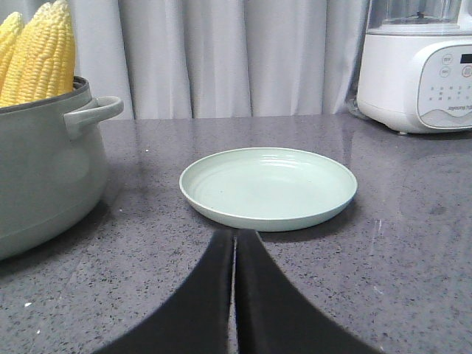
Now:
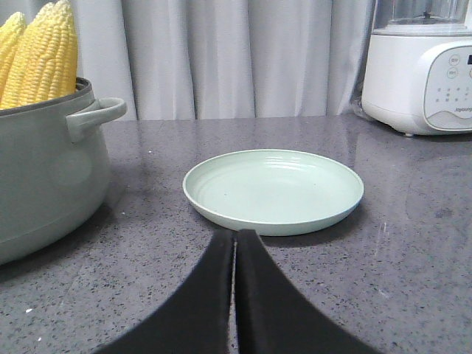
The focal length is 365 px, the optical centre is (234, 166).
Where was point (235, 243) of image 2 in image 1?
on the gripper
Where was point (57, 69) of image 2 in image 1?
[54, 68]
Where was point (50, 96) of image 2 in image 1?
[48, 94]
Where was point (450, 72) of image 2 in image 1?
[443, 71]
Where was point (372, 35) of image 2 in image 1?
[367, 34]
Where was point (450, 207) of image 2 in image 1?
[442, 203]
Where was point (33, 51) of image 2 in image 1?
[31, 51]
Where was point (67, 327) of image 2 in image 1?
[65, 320]
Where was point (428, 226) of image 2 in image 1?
[420, 221]
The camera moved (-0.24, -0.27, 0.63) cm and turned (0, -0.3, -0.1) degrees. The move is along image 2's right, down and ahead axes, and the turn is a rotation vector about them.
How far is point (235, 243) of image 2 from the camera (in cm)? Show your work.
In image 1: it moves with the camera, so can't triangulate
Depth by eye ≈ 10.8 cm
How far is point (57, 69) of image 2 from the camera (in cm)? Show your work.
In image 1: (54, 68)
Lens distortion: small
With the camera's turn undone = (54, 68) rotated by (0, 0.3, 0.1) degrees = (57, 68)
Disparity in y = 68 - 69 = -1 px, too small to triangulate
Depth by eye ≈ 36.1 cm
